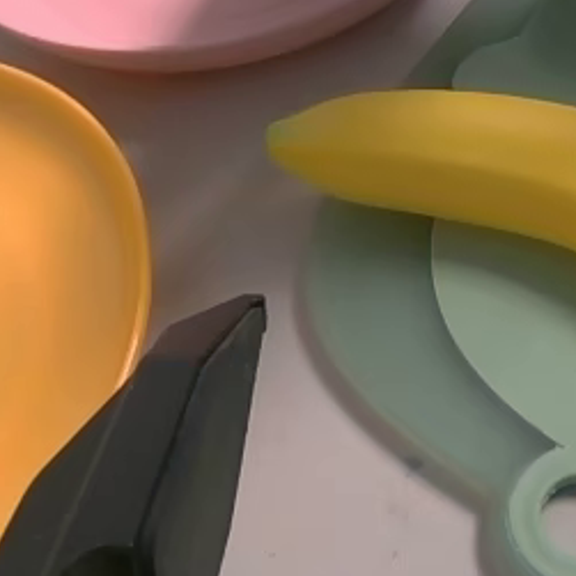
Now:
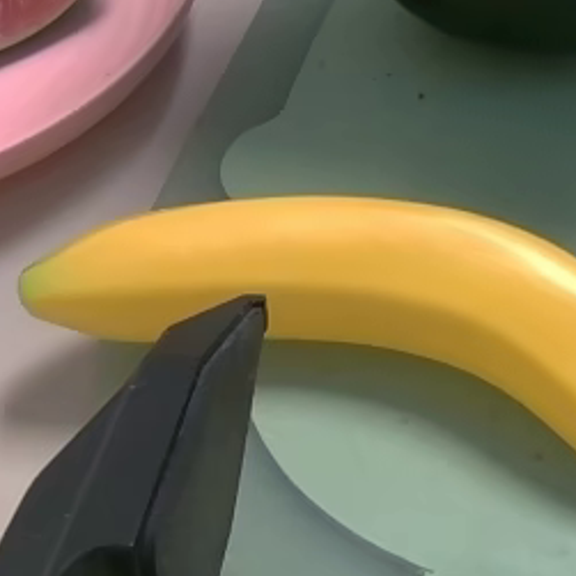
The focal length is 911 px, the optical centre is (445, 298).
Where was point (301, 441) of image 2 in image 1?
[474, 313]
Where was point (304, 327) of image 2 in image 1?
[496, 216]
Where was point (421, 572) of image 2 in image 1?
[551, 445]
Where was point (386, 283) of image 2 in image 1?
[574, 182]
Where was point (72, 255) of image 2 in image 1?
[312, 115]
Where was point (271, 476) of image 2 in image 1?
[441, 338]
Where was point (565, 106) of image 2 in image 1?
out of view
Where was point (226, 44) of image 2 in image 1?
out of view
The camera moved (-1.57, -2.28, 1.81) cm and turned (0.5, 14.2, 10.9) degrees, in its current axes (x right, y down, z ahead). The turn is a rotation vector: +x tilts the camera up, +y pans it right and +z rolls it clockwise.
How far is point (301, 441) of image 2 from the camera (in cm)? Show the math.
Same point in image 1: (474, 313)
Lens distortion: small
Corrected for the turn = (474, 313) rotated by (-0.5, -14.2, -10.9) degrees = (250, 337)
Disparity in y = 337 - 441 = -104 px
Pixels from centre = 337 - 298 = 39 px
Depth = (focal length × move down - pixels from centre × move ahead) / disparity = (911 × (-2.28) - 39 × 1.81) / (-104) = (-2077.08 - 70.59) / (-104) = -2147.67 / (-104) = 20.7 cm
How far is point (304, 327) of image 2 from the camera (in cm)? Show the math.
Same point in image 1: (496, 216)
Lens distortion: small
Corrected for the turn = (496, 216) rotated by (-0.5, -14.2, -10.9) degrees = (253, 236)
Disparity in y = 236 - 327 = -91 px
Pixels from centre = 236 - 298 = -62 px
Depth = (focal length × move down - pixels from centre × move ahead) / disparity = (911 × (-2.28) - (-62) × 1.81) / (-91) = (-2077.08 - (-112.22)) / (-91) = -1964.86 / (-91) = 21.6 cm
